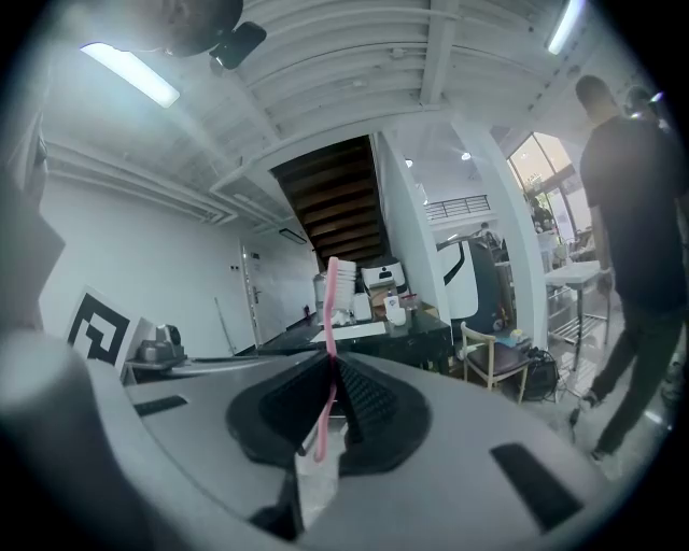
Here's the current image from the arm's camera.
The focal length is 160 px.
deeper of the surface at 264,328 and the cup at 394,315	surface at 264,328
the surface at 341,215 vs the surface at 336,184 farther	surface at 341,215
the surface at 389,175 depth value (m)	1.76
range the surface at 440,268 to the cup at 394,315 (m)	0.75
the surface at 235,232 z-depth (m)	2.65
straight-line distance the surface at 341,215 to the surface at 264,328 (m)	2.49
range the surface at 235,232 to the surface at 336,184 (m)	2.03
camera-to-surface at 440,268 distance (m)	1.26
